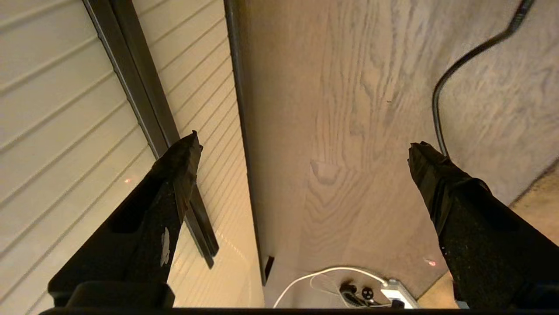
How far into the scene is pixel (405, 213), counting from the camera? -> The depth is 57.4 centimeters.
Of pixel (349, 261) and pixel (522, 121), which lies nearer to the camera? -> Pixel (522, 121), I think.
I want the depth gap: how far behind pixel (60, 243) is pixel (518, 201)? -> That's about 29.7 centimeters.
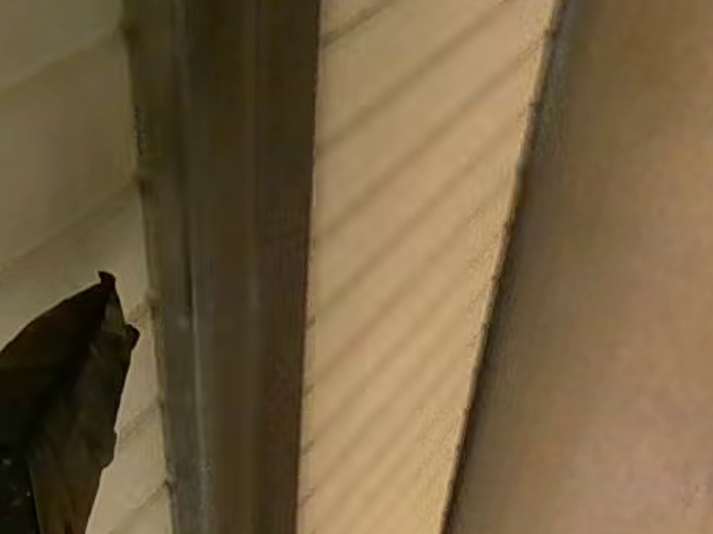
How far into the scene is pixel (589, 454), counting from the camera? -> The depth is 48.8 centimeters.
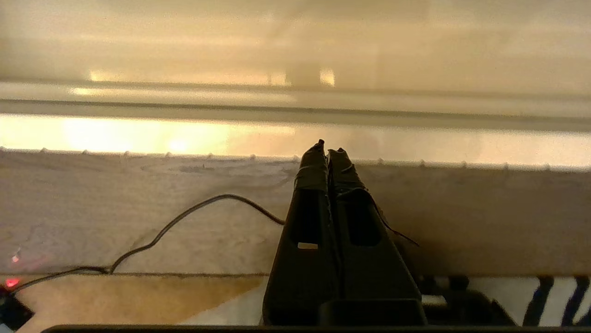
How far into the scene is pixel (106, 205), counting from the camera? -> The depth is 59.6 centimeters.
